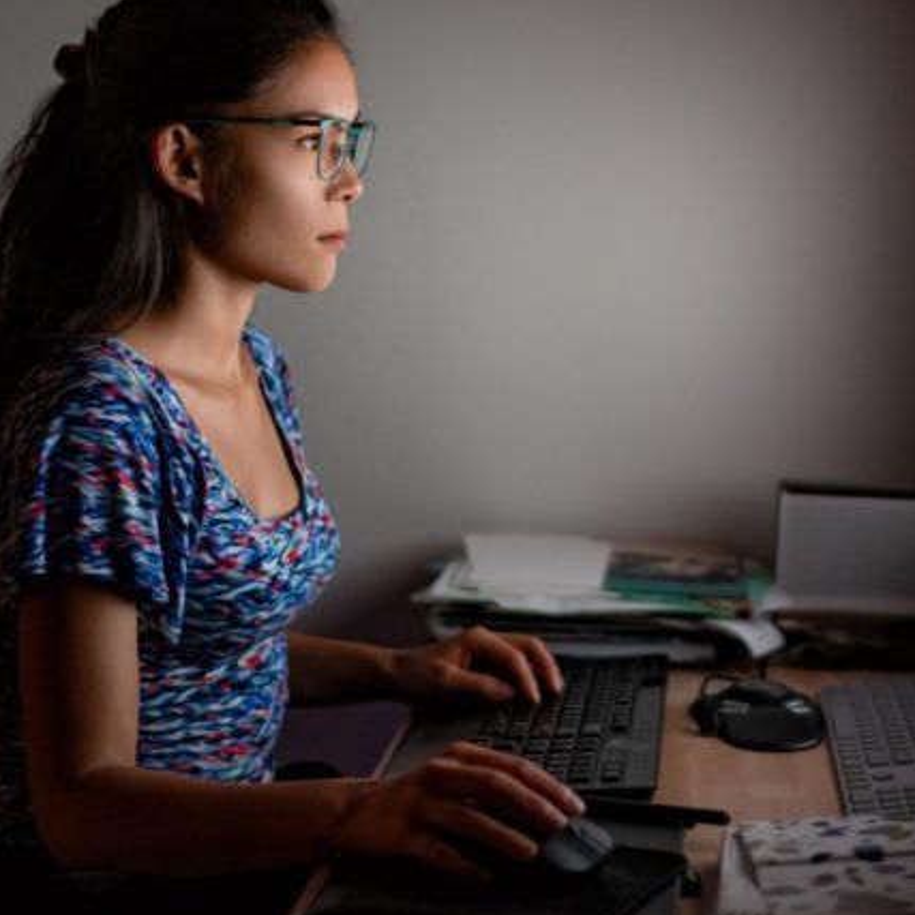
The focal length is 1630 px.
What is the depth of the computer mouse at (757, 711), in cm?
136.4
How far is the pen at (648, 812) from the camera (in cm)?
110.9
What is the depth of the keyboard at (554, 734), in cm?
132.3
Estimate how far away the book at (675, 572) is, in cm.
176.8
